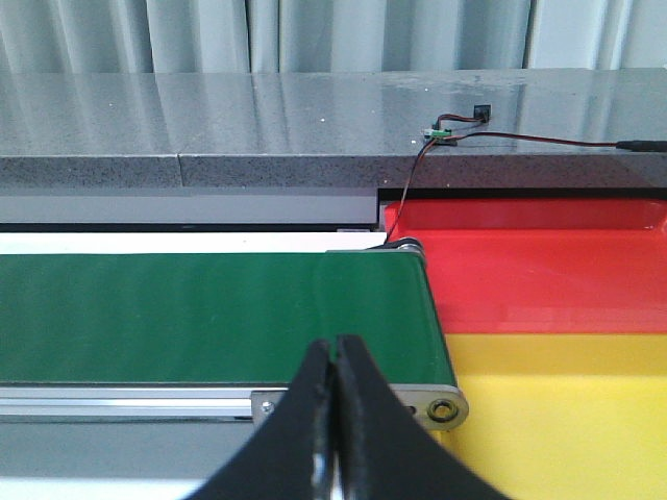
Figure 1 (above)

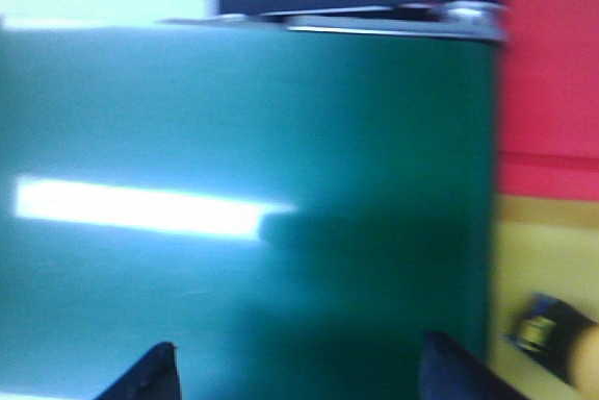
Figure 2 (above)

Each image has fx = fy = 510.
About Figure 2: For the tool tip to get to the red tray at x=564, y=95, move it 13.0 cm right, 4.7 cm up and 16.9 cm forward.
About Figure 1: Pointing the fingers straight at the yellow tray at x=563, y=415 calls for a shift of 14.7 cm right and 15.6 cm down.
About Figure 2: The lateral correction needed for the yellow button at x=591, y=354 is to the right.
